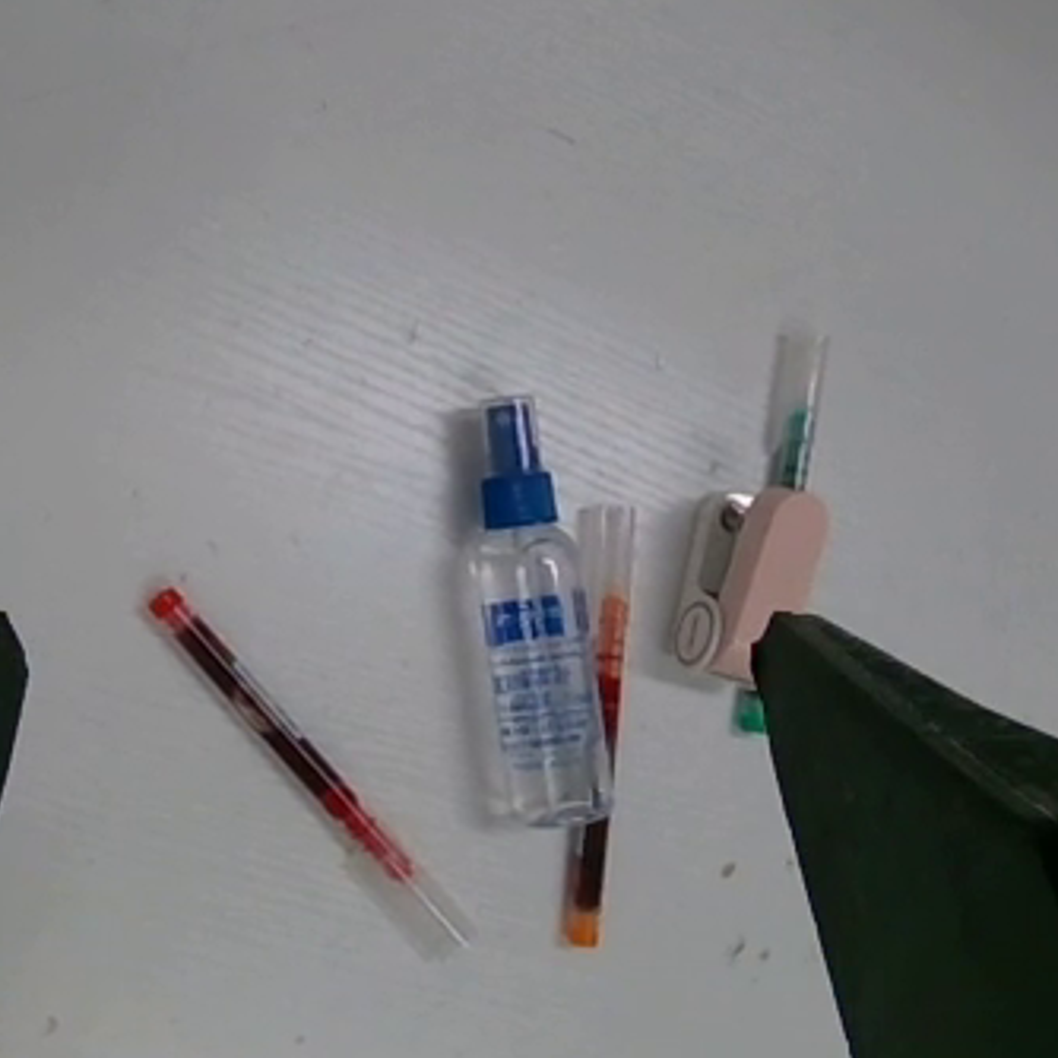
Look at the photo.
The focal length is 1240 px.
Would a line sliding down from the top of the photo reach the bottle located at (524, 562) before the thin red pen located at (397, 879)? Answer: yes
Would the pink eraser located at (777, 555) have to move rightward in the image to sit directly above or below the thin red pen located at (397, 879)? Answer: no
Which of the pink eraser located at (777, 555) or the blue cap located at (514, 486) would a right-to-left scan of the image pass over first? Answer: the pink eraser
